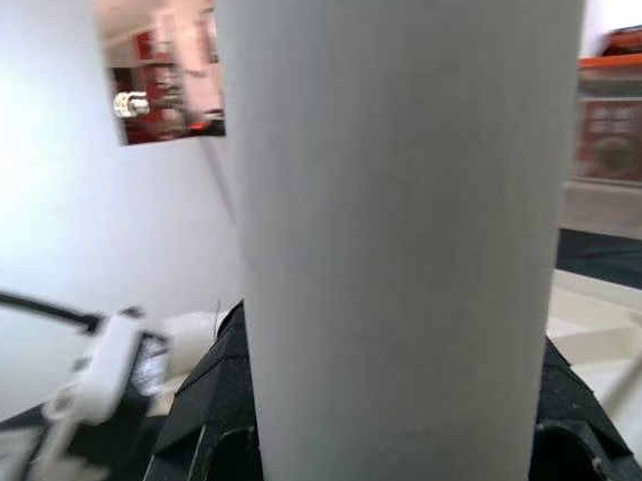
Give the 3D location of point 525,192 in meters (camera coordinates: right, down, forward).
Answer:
(0.025, -0.006, 0.055)

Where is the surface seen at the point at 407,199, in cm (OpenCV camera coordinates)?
(1.0, -0.5, 5.3)

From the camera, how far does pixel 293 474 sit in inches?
2.28

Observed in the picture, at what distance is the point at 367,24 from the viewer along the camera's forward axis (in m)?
0.050

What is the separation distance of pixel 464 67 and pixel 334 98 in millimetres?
15

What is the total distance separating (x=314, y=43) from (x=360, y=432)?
0.047 m

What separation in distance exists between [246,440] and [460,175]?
0.042 metres

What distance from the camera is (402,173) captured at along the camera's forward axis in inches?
2.07

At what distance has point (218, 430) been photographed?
57 millimetres

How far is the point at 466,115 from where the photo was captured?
51 millimetres

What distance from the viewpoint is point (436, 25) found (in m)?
0.049

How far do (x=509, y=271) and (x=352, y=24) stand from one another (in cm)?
3.5

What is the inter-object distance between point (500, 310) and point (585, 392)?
1.01 inches

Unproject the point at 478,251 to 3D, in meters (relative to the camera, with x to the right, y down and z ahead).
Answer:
(0.019, 0.001, 0.054)

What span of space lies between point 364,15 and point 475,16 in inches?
0.48

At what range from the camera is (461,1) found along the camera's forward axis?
49 mm

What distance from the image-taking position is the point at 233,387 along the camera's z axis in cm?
6.4

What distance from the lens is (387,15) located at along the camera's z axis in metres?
0.049
